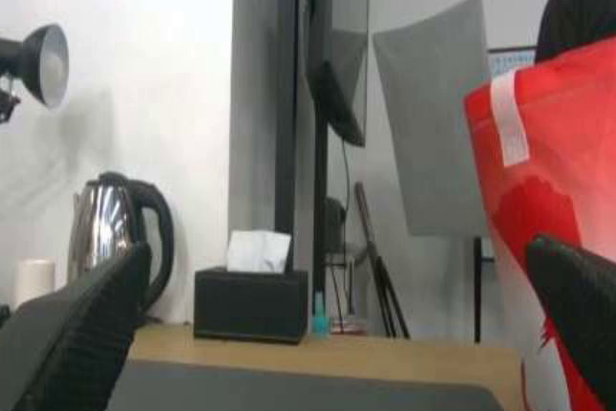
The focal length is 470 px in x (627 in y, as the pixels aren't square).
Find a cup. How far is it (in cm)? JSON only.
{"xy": [35, 277], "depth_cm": 86.8}
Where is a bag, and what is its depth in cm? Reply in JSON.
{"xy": [614, 148], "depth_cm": 34.6}
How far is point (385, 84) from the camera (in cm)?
190.6
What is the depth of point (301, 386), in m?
0.62
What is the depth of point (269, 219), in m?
1.22
